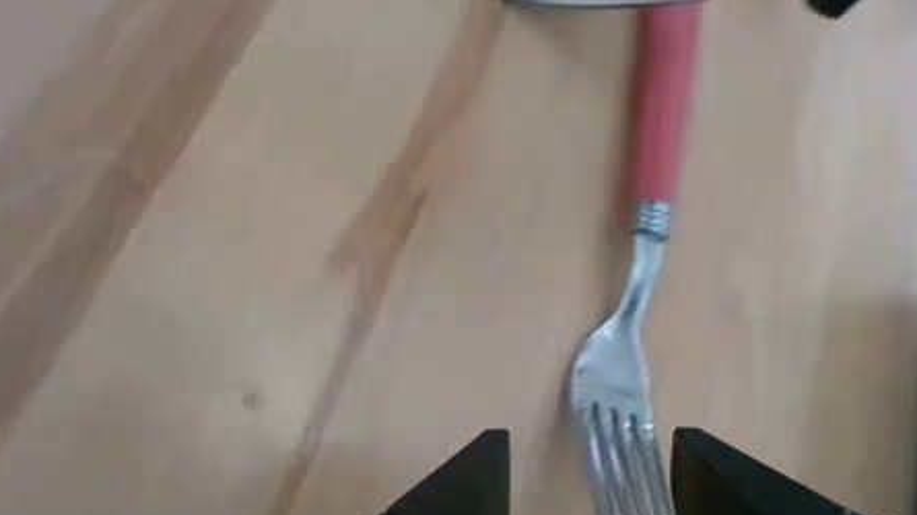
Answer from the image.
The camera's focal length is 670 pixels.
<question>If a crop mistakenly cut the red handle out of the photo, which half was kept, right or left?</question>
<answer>left</answer>
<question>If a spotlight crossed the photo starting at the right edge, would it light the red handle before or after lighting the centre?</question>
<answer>before</answer>
